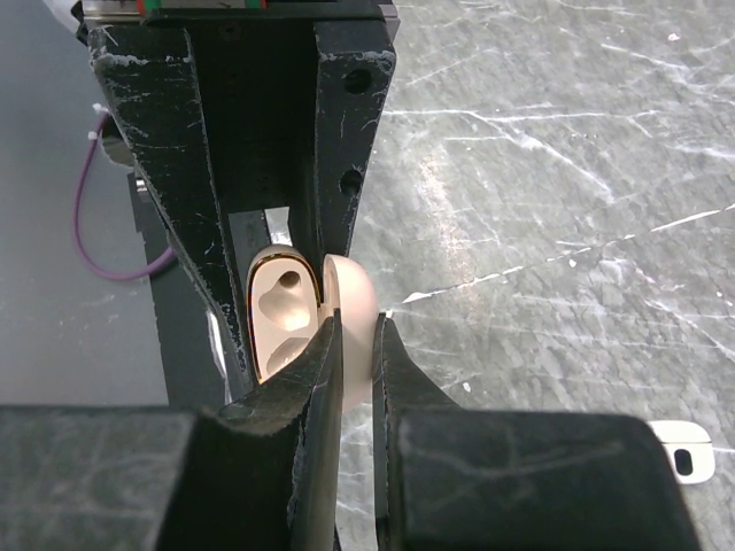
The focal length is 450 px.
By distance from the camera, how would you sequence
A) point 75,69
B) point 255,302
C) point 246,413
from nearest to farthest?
point 246,413, point 255,302, point 75,69

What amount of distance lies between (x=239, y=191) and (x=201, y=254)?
0.90 inches

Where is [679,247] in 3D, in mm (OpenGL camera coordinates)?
(264, 22, -389)

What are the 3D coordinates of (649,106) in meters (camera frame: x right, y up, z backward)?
(0.259, 0.158, -0.424)

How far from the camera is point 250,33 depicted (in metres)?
0.110

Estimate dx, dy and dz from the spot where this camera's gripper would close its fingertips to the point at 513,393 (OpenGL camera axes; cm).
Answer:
(11.9, -8.1, -22.3)

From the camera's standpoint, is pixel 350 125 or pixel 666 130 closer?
pixel 350 125

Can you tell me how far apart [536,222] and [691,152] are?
0.520 feet

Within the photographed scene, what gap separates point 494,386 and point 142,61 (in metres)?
0.344

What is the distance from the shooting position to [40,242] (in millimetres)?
443

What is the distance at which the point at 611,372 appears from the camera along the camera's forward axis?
0.369 metres

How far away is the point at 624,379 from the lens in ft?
1.204

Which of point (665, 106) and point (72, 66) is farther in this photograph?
point (72, 66)

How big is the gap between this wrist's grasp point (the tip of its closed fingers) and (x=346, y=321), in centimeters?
1.1

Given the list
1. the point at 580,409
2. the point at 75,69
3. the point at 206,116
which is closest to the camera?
the point at 206,116

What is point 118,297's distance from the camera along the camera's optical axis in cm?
42.1

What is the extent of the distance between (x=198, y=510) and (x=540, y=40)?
1.696ft

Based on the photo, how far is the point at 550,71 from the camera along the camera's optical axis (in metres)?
0.442

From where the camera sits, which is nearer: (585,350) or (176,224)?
(176,224)

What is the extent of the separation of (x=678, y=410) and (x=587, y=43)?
1.157ft

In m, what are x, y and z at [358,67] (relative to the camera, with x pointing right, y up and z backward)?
(-0.004, 0.052, -0.115)

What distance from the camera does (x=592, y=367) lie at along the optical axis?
1.218 ft

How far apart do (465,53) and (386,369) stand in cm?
44.4

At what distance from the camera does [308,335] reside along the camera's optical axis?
0.151m

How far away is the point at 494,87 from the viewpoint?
44.4 cm

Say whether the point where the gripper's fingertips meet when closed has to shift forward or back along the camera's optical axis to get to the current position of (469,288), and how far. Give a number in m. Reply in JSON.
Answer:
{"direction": "forward", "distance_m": 0.248}

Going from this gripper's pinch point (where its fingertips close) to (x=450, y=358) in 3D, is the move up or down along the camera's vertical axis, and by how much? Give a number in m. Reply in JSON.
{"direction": "down", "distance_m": 0.054}
